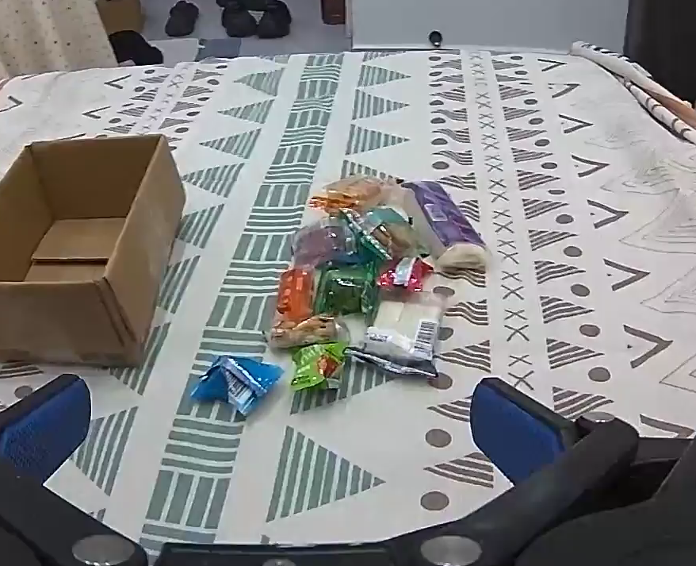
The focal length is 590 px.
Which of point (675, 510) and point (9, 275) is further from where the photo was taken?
point (9, 275)

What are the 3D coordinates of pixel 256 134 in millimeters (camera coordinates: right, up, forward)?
(-111, 181, 702)

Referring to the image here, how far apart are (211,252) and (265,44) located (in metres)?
1.676

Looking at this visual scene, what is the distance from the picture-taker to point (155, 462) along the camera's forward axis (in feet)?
1.286

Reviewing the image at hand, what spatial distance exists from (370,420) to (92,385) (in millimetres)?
219

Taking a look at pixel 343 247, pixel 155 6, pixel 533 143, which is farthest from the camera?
pixel 155 6

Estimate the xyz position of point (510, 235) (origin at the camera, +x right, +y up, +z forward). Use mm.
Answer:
(155, 43, 547)

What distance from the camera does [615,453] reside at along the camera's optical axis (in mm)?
81

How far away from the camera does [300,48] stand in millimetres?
1959

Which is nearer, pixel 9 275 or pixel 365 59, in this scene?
pixel 9 275

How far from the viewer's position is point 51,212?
565 millimetres

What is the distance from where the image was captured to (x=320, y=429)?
0.408m

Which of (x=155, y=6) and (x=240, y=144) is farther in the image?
(x=155, y=6)

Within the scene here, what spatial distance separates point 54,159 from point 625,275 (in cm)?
55.3

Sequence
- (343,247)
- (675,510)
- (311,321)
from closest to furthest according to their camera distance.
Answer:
(675,510)
(311,321)
(343,247)

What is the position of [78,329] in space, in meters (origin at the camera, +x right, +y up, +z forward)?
(-0.198, -0.037, 0.404)

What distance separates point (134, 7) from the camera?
2085 millimetres

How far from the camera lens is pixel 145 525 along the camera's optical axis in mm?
360

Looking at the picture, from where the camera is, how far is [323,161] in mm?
646

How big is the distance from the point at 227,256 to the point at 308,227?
0.083m

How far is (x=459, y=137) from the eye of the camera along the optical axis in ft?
2.180

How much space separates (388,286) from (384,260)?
0.029 m

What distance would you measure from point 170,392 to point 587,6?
173.3cm
